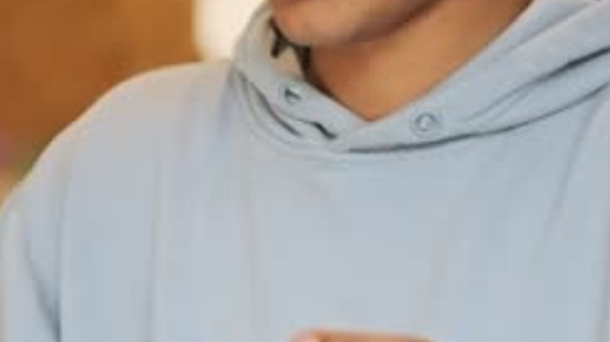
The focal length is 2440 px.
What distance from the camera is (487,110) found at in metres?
1.27

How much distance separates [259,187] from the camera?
1.33m

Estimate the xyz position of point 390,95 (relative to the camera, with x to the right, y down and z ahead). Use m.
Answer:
(0.05, -0.04, 1.34)

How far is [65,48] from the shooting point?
7618mm

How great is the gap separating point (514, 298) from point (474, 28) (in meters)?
0.18

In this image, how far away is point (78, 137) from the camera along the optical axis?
139 cm

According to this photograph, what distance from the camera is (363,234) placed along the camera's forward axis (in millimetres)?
1276

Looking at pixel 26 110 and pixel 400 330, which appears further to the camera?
pixel 26 110

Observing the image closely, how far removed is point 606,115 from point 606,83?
27 mm

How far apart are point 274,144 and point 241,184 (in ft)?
0.09

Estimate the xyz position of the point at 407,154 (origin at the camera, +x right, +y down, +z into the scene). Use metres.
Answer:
(0.05, -0.01, 1.29)

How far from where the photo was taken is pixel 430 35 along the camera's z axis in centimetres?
132

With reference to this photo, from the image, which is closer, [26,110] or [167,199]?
[167,199]

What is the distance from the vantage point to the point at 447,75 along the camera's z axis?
1.33 m

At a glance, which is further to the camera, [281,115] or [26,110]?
[26,110]

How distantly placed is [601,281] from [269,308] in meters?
0.18

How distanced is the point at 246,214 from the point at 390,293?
110mm

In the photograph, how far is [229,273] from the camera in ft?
4.28

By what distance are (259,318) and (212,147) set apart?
0.13 m

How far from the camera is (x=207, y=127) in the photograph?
1.37m

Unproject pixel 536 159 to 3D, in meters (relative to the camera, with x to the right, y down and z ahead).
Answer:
(0.12, -0.01, 1.26)
